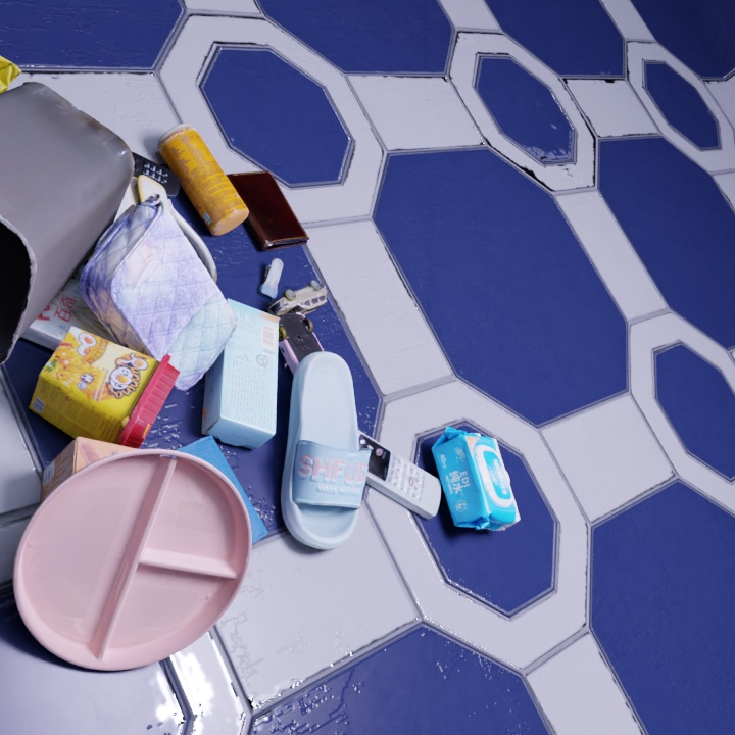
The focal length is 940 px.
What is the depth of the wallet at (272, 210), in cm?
130.6
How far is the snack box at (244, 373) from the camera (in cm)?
112.5
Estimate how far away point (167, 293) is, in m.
0.998
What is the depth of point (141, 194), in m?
1.110
